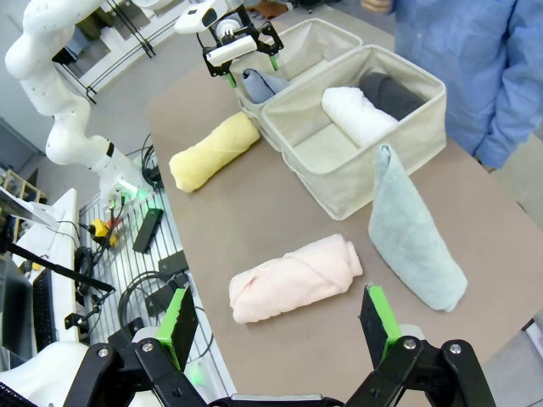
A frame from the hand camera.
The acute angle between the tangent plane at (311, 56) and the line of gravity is 5°.
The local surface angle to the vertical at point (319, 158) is 89°.
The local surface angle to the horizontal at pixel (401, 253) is 72°.
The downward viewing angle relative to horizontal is 53°.
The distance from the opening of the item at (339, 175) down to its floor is 138mm.
